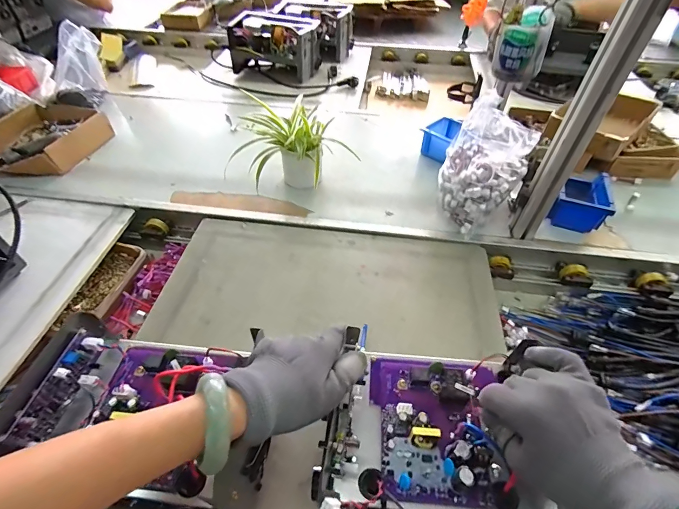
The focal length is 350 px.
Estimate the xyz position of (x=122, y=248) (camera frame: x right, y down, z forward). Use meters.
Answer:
(-0.461, -0.013, 0.750)

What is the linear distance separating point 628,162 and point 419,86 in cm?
77.8

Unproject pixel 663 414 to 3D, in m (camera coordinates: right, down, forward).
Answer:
(0.492, 0.242, 0.535)

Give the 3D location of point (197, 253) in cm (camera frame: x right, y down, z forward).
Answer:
(-27.9, -0.2, 69.1)

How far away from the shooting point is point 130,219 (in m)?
0.766

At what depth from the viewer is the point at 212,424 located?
0.251 meters

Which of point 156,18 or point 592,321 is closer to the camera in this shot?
point 592,321

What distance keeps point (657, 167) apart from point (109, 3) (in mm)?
2161

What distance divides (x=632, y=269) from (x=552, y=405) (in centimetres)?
63.0

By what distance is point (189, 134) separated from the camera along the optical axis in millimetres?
1104

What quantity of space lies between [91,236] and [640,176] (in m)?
1.250

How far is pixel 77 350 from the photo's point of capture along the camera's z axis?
0.357 meters

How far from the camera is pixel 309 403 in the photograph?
283mm

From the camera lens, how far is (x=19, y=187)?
82.6cm

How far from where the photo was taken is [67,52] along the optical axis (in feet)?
3.376

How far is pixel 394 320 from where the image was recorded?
60.5 cm

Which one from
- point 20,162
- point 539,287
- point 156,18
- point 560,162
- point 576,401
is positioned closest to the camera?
point 576,401

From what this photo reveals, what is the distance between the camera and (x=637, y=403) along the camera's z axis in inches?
21.69

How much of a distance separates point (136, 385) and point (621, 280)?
871 mm

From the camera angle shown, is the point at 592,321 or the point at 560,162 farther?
the point at 592,321

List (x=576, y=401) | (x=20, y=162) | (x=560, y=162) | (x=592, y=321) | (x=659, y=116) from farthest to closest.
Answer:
(x=659, y=116), (x=20, y=162), (x=592, y=321), (x=560, y=162), (x=576, y=401)

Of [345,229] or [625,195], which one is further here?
[625,195]

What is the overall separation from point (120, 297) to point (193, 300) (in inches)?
7.31
